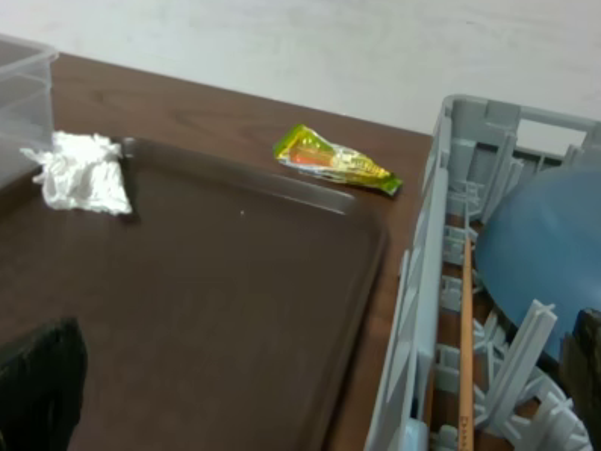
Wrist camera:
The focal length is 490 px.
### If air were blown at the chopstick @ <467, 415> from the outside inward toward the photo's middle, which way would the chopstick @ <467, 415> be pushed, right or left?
Left.

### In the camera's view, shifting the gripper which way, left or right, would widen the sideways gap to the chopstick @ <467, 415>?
Left.

